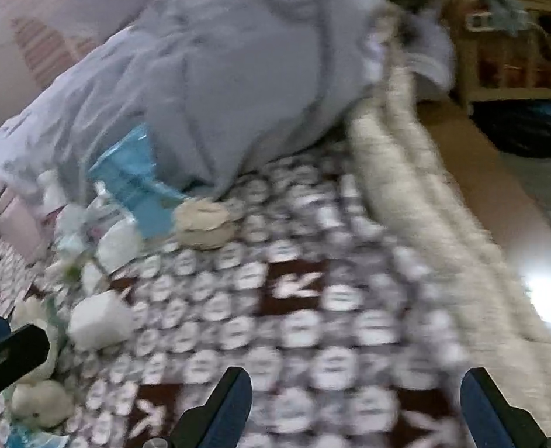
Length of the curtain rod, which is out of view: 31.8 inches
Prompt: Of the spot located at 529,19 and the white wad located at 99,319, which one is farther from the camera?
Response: the spot located at 529,19

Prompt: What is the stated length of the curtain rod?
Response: The stated length of the curtain rod is 31.8 inches.

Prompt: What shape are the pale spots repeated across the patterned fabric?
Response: Roughly round

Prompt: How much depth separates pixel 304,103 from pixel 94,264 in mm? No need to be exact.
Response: roughly 69 mm

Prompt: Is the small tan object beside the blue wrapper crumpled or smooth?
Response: The small tan object is crumpled.

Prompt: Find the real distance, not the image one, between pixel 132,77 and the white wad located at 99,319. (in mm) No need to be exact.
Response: roughly 271 mm

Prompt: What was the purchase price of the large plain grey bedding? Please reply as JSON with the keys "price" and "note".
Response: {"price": null, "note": "The price cannot be determined from the photo."}

